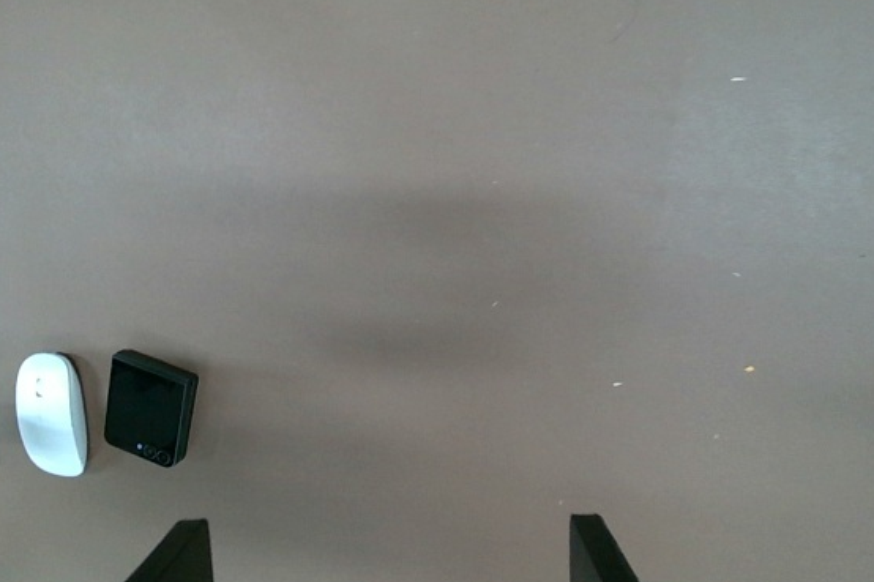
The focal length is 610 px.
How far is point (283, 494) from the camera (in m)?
0.496
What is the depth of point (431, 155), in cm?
41.4
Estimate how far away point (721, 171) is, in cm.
37.0
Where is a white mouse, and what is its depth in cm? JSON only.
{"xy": [51, 398], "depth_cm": 51.3}
